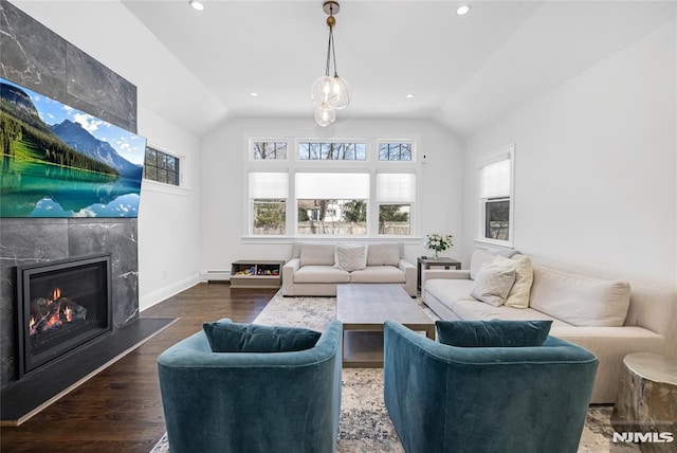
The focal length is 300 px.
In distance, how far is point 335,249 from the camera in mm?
5219

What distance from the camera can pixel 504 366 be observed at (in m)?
1.21

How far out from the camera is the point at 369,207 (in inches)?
226

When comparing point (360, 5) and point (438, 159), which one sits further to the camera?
point (438, 159)

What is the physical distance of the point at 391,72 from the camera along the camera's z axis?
385 centimetres

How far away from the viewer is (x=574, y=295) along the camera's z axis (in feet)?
8.23

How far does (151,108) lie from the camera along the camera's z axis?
4160mm

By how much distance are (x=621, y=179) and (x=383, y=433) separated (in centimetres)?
276

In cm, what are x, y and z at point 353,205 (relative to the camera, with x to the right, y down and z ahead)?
(30, -40, 579)

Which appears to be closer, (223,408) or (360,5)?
(223,408)

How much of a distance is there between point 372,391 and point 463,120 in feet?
14.6

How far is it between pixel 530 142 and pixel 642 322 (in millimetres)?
2351

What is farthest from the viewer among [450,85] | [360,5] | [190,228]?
[190,228]

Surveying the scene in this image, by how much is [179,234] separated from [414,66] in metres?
4.32

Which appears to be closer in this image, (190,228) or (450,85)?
(450,85)

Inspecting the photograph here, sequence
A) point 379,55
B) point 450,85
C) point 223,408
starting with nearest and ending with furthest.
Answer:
point 223,408, point 379,55, point 450,85

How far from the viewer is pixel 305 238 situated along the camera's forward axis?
18.8ft

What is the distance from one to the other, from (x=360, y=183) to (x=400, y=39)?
2.85 metres

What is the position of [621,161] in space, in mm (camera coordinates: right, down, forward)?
(2375, -546, 2518)

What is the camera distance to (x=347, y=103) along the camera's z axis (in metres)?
2.73

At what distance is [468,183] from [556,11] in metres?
3.18

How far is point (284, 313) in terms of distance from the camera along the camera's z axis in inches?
154

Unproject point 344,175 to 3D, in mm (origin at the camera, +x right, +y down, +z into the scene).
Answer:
(111, -982, 5738)
